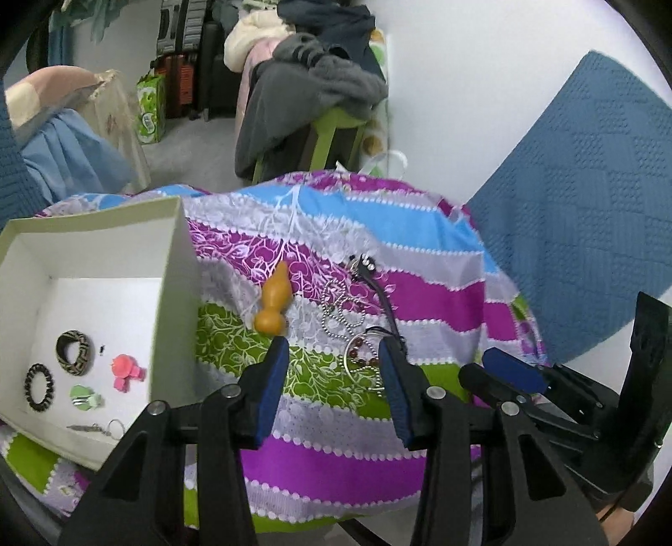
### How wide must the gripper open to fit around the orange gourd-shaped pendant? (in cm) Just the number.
2.9

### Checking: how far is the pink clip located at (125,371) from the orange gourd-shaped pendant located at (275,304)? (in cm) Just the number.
15.9

